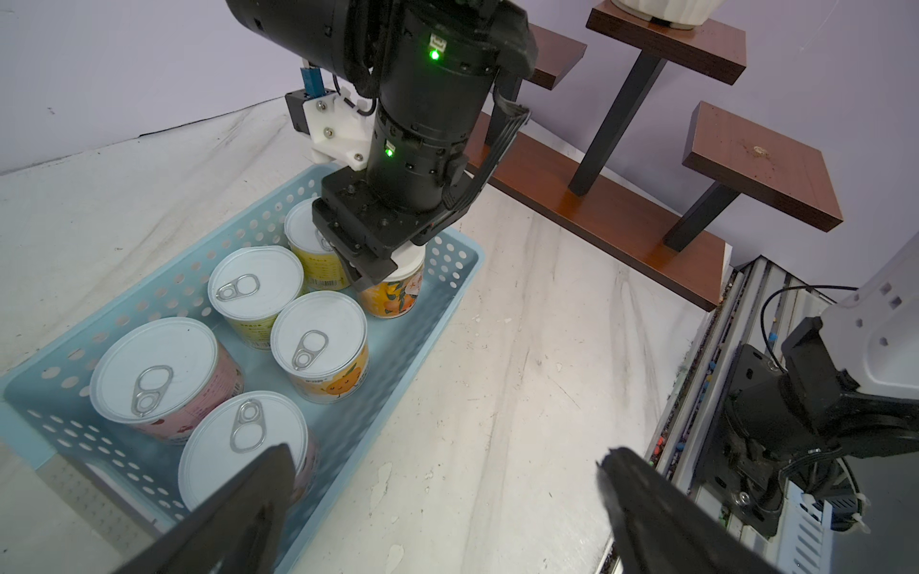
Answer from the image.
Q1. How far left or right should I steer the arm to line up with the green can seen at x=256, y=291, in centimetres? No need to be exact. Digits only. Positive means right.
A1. -17

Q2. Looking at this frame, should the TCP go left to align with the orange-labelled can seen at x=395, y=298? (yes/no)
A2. yes

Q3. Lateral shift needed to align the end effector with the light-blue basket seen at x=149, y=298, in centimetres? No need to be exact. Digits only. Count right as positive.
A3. -24

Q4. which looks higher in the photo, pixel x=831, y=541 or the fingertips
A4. the fingertips

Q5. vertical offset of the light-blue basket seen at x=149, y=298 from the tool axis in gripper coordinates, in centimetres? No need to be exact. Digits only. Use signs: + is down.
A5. 4

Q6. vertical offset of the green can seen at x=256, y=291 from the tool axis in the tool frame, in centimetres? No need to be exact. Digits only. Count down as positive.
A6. 4

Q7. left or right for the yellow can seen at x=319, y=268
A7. left

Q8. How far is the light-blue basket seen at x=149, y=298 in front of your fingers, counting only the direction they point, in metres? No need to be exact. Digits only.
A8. 0.16

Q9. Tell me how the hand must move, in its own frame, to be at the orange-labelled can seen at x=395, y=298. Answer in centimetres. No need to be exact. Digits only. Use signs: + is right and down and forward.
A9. (-5, 6, 21)

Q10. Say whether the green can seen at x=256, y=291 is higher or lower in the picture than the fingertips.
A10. higher

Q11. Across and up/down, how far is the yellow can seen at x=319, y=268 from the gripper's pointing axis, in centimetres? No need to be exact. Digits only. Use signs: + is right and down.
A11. (-13, 5)

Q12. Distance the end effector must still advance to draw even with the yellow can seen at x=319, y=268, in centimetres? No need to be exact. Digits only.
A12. 24

